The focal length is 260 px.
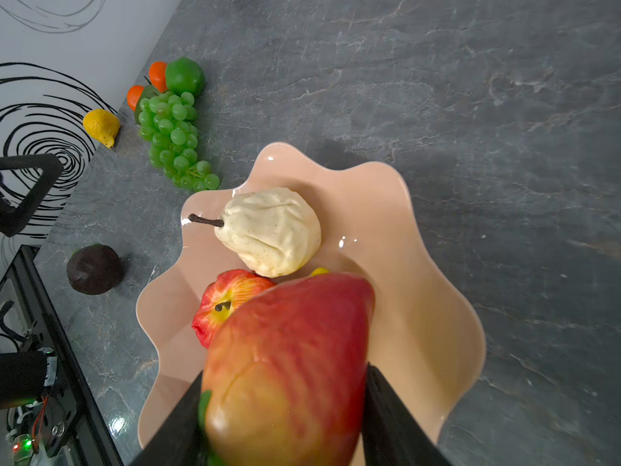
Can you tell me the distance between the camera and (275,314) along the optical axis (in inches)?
2.94

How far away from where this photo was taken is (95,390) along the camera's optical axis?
307mm

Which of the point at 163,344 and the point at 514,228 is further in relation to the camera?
the point at 163,344

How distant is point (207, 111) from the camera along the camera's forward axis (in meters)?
0.371

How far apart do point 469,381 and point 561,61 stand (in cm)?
23.5

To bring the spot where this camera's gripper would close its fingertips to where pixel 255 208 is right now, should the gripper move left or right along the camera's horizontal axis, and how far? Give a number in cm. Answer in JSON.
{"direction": "left", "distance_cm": 2.7}

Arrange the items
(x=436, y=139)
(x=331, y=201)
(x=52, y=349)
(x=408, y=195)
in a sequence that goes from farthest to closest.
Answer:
1. (x=52, y=349)
2. (x=436, y=139)
3. (x=331, y=201)
4. (x=408, y=195)

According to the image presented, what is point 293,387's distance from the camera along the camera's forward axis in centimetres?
6.4

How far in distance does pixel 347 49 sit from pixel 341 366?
326mm

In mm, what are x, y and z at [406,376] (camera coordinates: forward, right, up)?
(167, 58, -83)

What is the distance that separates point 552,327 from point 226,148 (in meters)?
0.344

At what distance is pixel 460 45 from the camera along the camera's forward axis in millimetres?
250

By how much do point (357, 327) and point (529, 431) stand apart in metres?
0.165

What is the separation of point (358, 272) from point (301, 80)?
9.17 inches

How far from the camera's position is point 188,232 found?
0.240 meters

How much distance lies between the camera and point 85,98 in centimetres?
48.7

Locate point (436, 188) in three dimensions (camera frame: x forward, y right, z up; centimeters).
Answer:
(22.4, 10.2, 3.4)

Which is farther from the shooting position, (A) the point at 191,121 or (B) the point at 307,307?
(A) the point at 191,121

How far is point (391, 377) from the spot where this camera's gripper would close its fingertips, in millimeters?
111

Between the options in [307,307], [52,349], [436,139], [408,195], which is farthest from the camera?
[52,349]

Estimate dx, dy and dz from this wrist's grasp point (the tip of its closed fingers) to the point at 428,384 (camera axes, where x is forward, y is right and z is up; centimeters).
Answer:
(5.5, 7.3, -2.8)

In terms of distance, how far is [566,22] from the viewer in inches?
8.77

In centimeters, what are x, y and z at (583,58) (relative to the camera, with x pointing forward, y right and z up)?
(21.1, 19.9, 12.1)

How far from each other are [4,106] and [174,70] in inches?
13.58

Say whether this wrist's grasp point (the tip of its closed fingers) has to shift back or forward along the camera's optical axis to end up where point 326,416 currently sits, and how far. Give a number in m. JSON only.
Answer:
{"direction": "back", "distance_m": 0.030}

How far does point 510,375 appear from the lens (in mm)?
177

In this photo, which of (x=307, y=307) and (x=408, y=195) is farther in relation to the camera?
(x=408, y=195)
